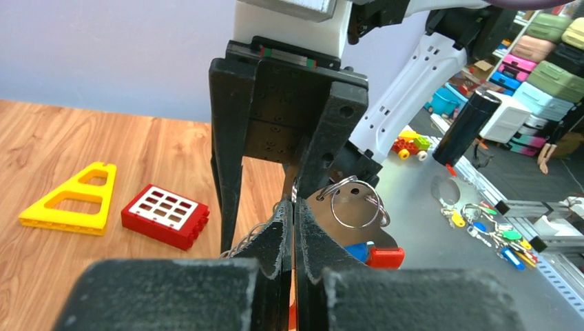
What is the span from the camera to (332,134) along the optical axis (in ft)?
0.546

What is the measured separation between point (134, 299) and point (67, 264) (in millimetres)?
423

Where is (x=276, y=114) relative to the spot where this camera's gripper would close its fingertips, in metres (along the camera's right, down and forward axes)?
(-0.011, -0.050, 0.032)

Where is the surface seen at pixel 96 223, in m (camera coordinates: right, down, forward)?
(-0.263, 0.072, 0.386)

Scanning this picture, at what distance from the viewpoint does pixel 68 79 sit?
1.945 ft

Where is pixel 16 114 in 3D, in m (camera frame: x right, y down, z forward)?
(-0.494, -0.095, 0.517)

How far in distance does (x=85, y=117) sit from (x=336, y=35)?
23.34 inches

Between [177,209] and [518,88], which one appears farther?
[518,88]

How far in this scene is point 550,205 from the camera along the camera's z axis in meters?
0.782

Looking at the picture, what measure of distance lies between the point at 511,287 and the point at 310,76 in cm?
59.8

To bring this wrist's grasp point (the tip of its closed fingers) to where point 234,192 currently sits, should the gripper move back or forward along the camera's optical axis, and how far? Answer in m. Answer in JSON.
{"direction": "forward", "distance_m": 0.026}

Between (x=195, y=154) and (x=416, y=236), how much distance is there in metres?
0.453

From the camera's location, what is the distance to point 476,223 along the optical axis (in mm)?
650

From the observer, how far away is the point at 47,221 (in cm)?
37.2

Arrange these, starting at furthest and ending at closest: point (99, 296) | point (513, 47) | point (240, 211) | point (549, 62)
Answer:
point (513, 47) > point (549, 62) > point (240, 211) > point (99, 296)

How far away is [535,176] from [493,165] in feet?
1.809

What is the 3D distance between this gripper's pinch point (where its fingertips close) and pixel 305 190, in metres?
0.031

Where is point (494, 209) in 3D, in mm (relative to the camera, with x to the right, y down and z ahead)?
(476, 101, 713)

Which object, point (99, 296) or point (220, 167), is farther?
point (220, 167)

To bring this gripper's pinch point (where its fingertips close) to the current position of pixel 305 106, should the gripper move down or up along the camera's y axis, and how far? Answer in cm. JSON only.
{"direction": "up", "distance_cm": 5.3}

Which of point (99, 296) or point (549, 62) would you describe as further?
point (549, 62)

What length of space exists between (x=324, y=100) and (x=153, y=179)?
1.367 ft

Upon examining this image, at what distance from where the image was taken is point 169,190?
0.485 metres

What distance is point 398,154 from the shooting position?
0.796 metres

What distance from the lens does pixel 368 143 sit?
1.468 ft

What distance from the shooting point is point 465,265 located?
54.4 centimetres

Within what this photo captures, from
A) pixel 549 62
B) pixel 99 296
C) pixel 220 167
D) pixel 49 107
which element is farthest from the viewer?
pixel 549 62
